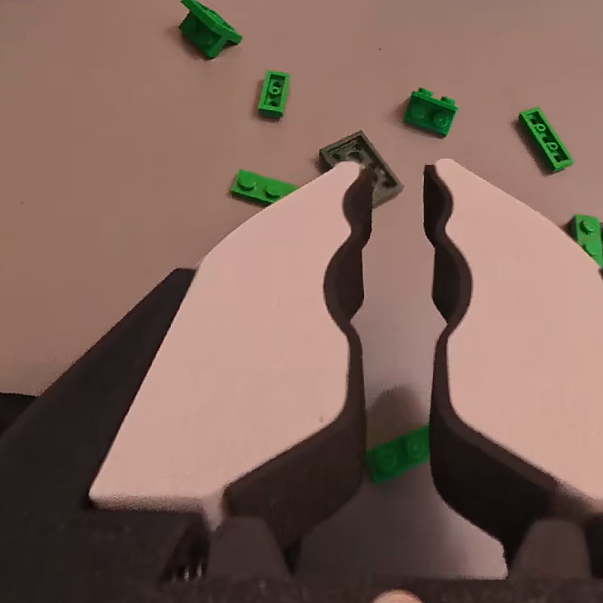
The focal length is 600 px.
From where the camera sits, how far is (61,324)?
6.67 inches

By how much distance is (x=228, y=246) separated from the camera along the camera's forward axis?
10.3 centimetres

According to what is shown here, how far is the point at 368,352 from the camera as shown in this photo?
170 millimetres

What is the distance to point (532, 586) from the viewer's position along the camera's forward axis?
0.05 metres

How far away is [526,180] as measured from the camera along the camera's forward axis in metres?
0.19

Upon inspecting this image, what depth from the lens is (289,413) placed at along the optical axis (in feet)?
0.25

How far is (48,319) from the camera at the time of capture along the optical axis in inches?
6.68

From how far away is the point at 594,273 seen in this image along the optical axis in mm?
89

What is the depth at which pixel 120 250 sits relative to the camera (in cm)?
17.6
